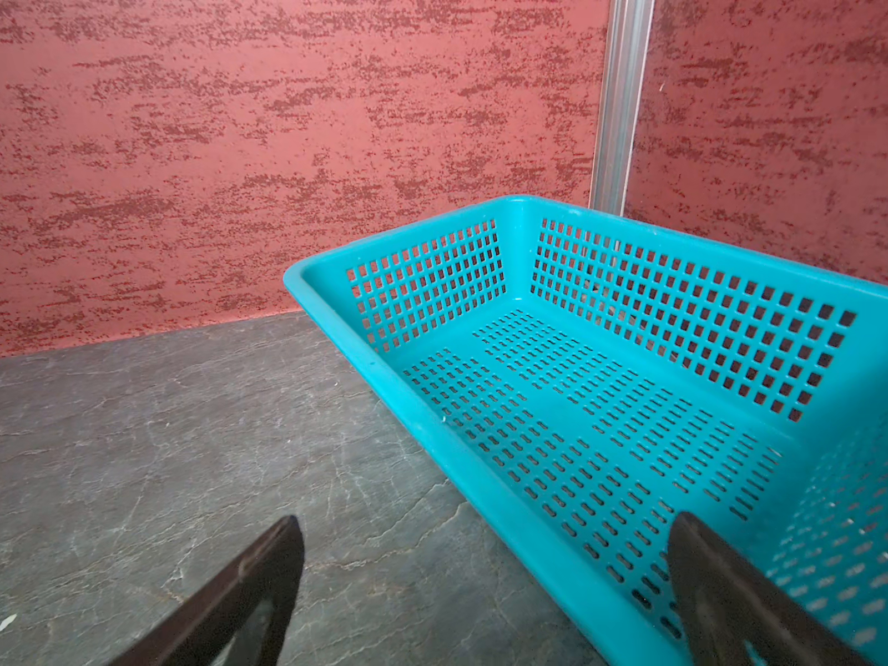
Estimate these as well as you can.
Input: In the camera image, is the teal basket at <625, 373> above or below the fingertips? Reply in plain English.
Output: The teal basket at <625, 373> appears above the fingertips in the camera image.
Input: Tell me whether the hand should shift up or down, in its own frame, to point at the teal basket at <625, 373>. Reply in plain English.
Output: For pointing at the teal basket at <625, 373>, the required vertical shift in the gripper's own frame is down.
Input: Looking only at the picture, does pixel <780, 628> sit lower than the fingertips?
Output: Yes.
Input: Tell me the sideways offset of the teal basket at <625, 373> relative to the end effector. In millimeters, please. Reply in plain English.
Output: The off-center distance of the teal basket at <625, 373> from the gripper centerline is 128 mm to the right.
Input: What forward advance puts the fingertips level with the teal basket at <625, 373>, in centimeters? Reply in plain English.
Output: Projected onto the approach axis, the distance from the fingertips to the teal basket at <625, 373> comes to 20.5 cm.
